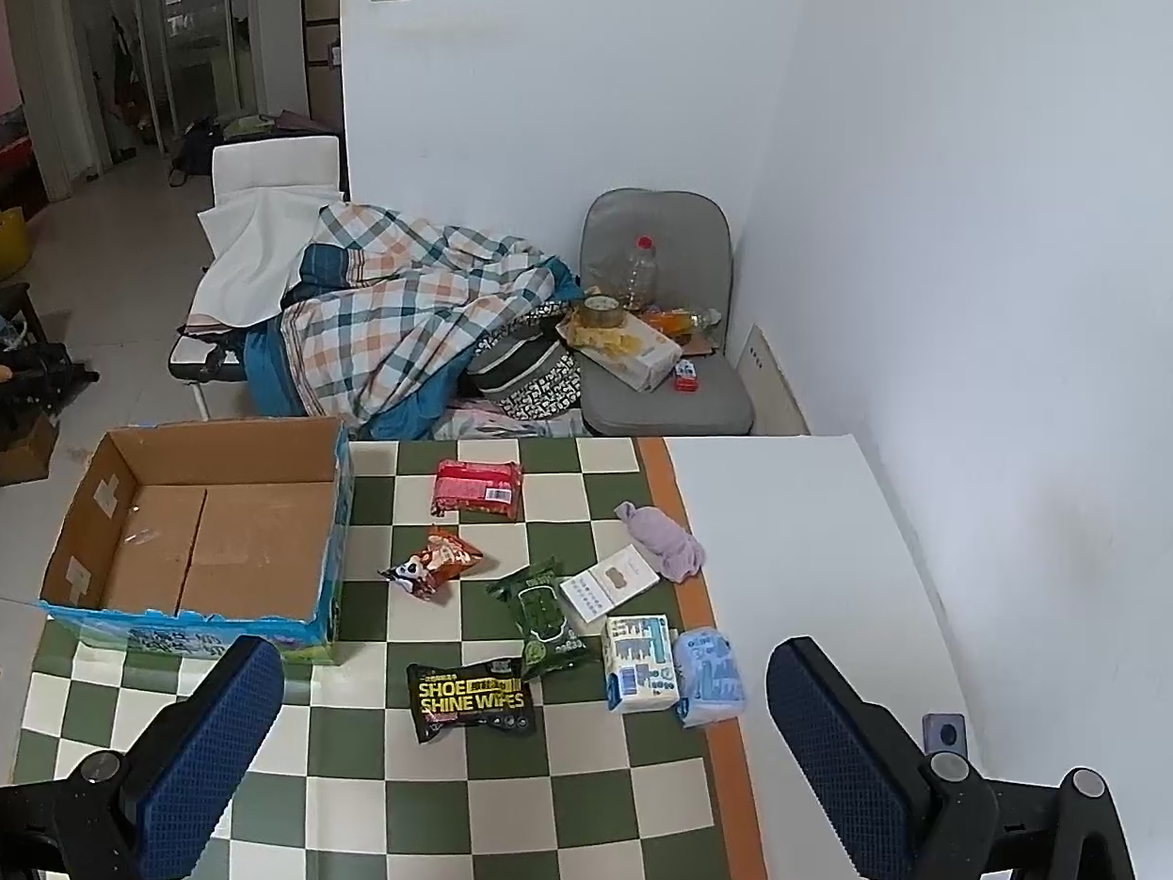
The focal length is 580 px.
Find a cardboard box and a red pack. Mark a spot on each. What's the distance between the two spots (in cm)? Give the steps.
Cardboard box: pixel (201, 534), depth ≈ 61.7 cm
Red pack: pixel (463, 487), depth ≈ 67.0 cm
Gap in the image plane ≈ 32.1 cm
Depth gap = 67.0 - 61.7 = 5.3 cm
Straight-line distance = sqrt(gap in the image plane^2 + depth gap^2) = sqrt(32.1^2 + 5.3^2) = 32.5 cm
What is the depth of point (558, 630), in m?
0.547
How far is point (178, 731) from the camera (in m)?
0.076
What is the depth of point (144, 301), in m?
2.098
